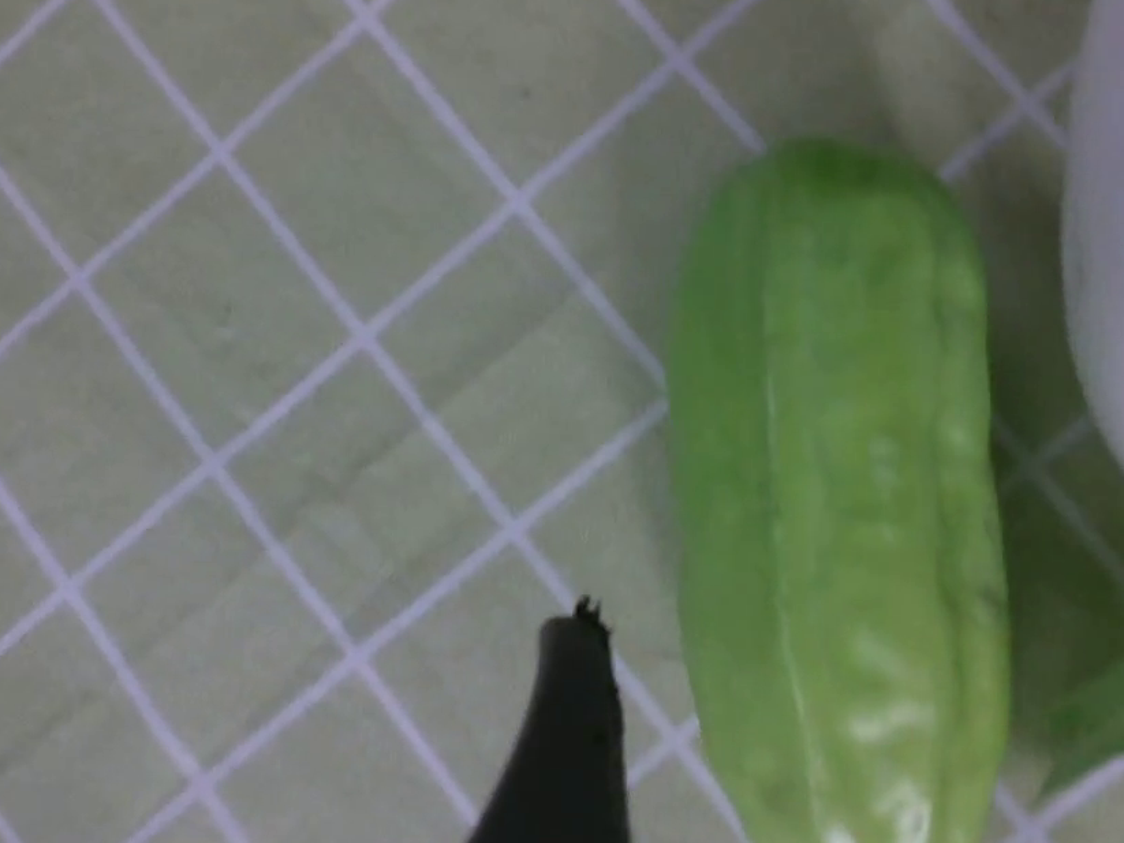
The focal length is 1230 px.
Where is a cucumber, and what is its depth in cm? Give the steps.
Position in the image: (840, 495)
Endpoints: (677, 519), (997, 501)
Span in pixels = sqrt((997 - 677)**2 + (519 - 501)**2) = 321 px
Actual span ~ 4.8 cm
Distance = focal length * actual span / span in pixels = 1230 * 4.8 / 321 = 18.4 cm
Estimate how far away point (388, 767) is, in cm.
24.1
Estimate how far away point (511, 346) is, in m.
0.24
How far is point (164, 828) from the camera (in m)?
0.25
